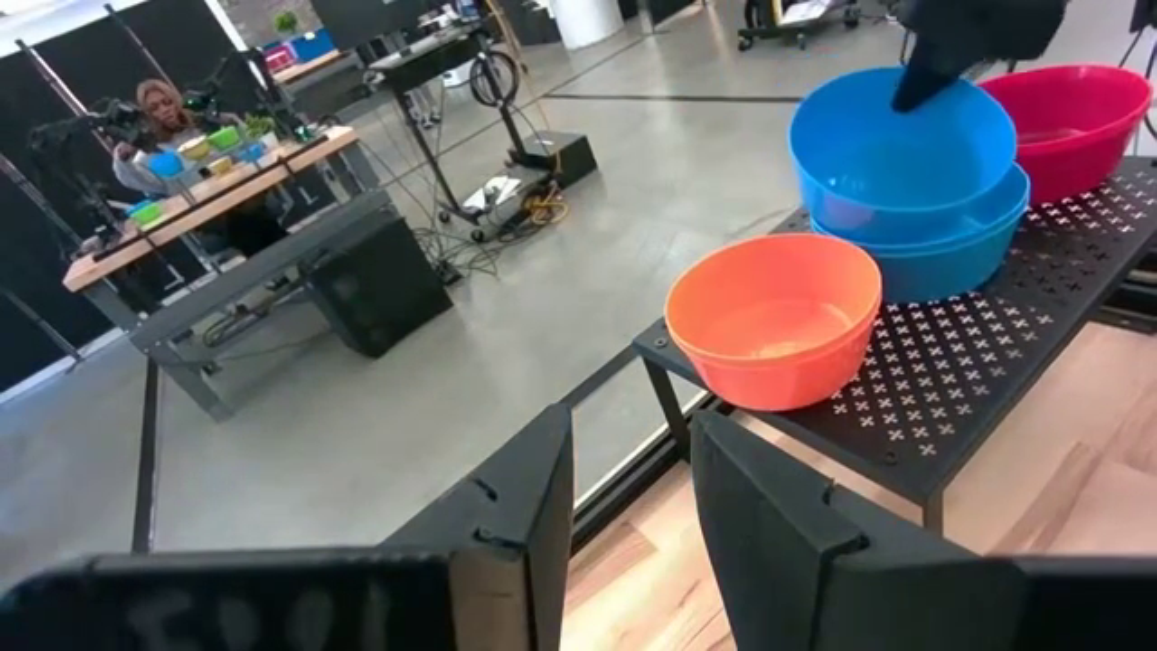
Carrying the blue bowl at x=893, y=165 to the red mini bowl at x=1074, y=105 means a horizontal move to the right in the frame.
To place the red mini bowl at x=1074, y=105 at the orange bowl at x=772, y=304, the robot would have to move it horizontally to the left in the image.
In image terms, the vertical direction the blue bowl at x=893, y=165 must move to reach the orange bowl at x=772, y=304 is down.
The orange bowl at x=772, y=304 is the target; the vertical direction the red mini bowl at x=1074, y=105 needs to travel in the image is down.
